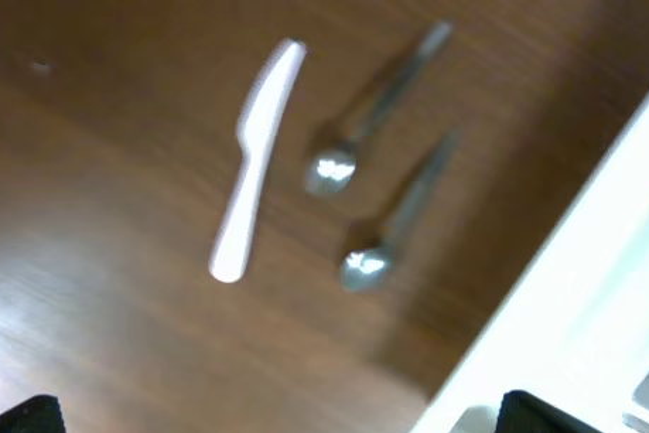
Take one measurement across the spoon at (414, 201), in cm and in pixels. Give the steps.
Real span: about 12.2 cm
Edges: (348, 289), (455, 147)
Apparent span = sqrt((455 - 348)^2 + (289 - 147)^2) = 178 px
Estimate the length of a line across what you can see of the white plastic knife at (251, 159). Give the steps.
Real span: about 17.5 cm
Edges: (218, 279), (284, 42)
Apparent span = sqrt((284 - 218)^2 + (279 - 42)^2) = 246 px
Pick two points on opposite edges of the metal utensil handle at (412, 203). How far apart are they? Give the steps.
Real span: about 8.7 cm
Edges: (390, 243), (453, 129)
Apparent span = sqrt((453 - 390)^2 + (243 - 129)^2) = 130 px
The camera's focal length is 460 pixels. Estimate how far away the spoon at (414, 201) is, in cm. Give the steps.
Depth = focal length * real span / apparent span = 460 * 12.2 / 178 = 31.5 cm
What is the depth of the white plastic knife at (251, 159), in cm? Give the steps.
Depth = focal length * real span / apparent span = 460 * 17.5 / 246 = 32.7 cm
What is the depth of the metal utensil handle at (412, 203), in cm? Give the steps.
Depth = focal length * real span / apparent span = 460 * 8.7 / 130 = 30.8 cm
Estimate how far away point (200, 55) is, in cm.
31.7
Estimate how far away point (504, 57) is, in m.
0.293
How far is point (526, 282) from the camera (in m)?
0.275
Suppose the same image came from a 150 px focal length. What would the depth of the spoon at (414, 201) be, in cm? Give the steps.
Depth = focal length * real span / apparent span = 150 * 12.2 / 178 = 10.3 cm
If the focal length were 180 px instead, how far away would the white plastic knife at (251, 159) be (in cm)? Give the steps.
Depth = focal length * real span / apparent span = 180 * 17.5 / 246 = 12.8 cm
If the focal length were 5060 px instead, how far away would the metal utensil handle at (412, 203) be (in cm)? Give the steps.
Depth = focal length * real span / apparent span = 5060 * 8.7 / 130 = 338.6 cm
